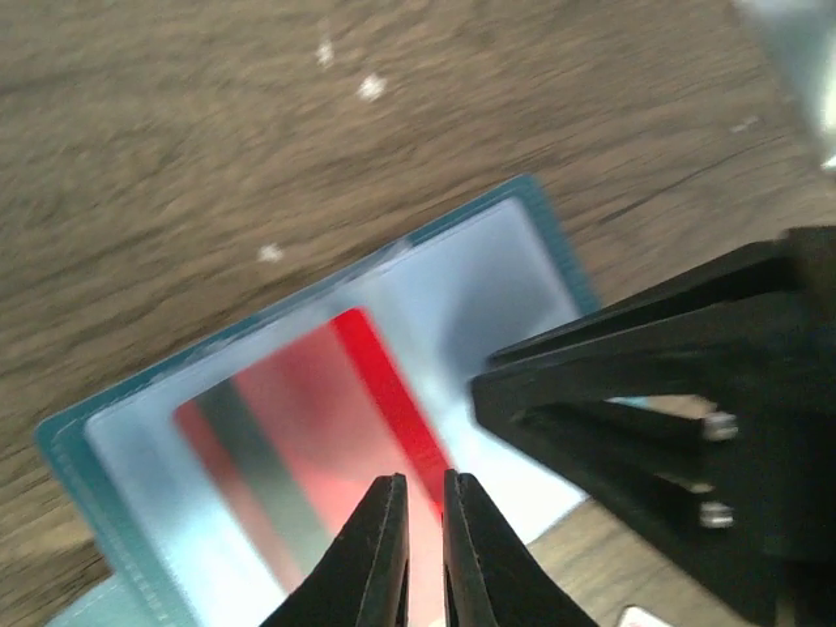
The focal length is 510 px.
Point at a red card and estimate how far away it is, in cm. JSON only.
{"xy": [294, 436], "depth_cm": 13.9}
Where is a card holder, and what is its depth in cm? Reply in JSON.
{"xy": [431, 288], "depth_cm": 16.4}
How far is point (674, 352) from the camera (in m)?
0.096
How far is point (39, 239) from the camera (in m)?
0.135
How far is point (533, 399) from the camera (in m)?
0.127
